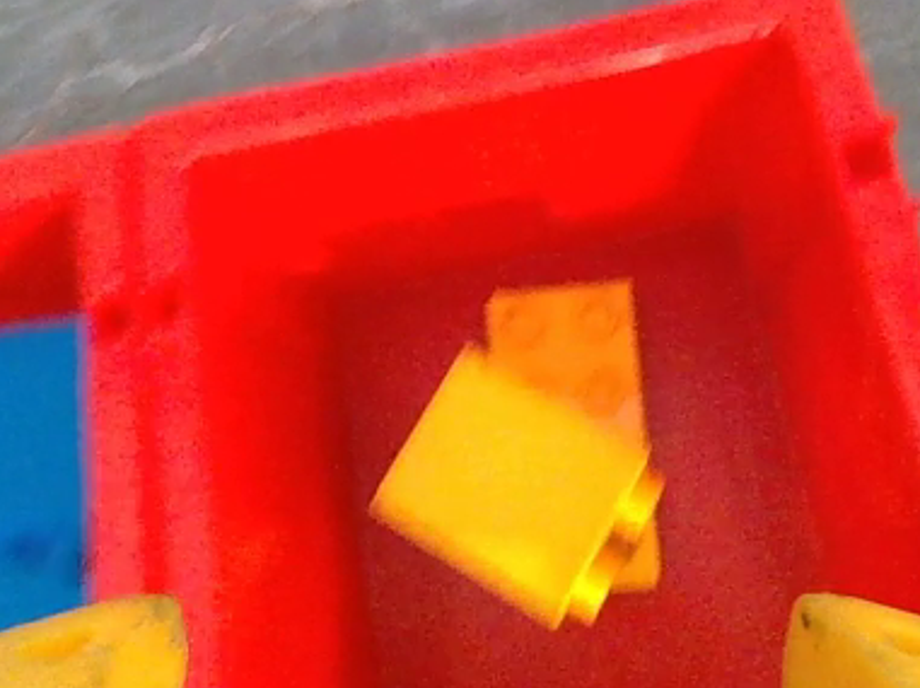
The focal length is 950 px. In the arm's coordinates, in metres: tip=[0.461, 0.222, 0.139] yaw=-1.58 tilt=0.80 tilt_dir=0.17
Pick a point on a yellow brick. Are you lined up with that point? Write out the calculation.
Yellow brick: pixel (522, 488)
Spot straight below the gripper: (565, 626)
Gap right in the image ≈ -0.006 m
Gap up in the image ≈ 0.023 m
Image right, in the arm's axes = (cos(yaw), sin(yaw)) = (cos(-1.58), sin(-1.58)) = (-0.009, -1.000)
Image up, in the arm's axes = (-sin(yaw), cos(yaw)) = (1.000, -0.009)
Move = gap right · image right + gap up · image up = -0.006 · (-0.009, -1.000) + 0.023 · (1.000, -0.009) = (0.023, 0.006) m
Goal = tip + move = (0.461, 0.222) + (0.023, 0.006) = (0.484, 0.228) m
Distance to move = √(0.023² + 0.006²) = 0.024 m
Lined up (within 0.02 m)? 0.024 ≥ 0.02, so no
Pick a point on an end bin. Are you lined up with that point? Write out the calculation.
End bin: pixel (860, 199)
Spot straight below the gripper: (565, 626)
Gap right in the image ≈ 0.049 m
Gap up in the image ≈ 0.060 m
Image right, in the arm's axes = (cos(yaw), sin(yaw)) = (cos(-1.58), sin(-1.58)) = (-0.009, -1.000)
Image up, in the arm's axes = (-sin(yaw), cos(yaw)) = (1.000, -0.009)
Move = gap right · image right + gap up · image up = 0.049 · (-0.009, -1.000) + 0.060 · (1.000, -0.009) = (0.060, -0.050) m
Goal = tip + move = (0.461, 0.222) + (0.060, -0.050) = (0.521, 0.172) m
Distance to move = √(0.060² + (-0.050)²) = 0.078 m
Lined up (within 0.02 m)? 0.078 ≥ 0.02, so no
